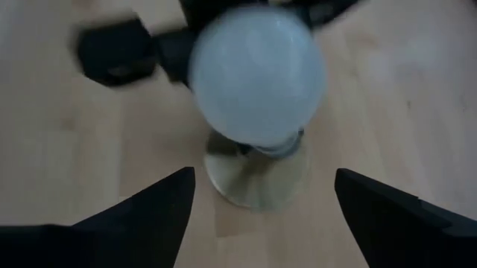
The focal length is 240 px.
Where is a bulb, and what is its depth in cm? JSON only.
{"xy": [257, 70], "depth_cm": 9.6}
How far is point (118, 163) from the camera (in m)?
0.22
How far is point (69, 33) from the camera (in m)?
0.27
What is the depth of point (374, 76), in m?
0.28
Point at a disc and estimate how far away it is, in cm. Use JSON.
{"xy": [257, 179], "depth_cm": 22.6}
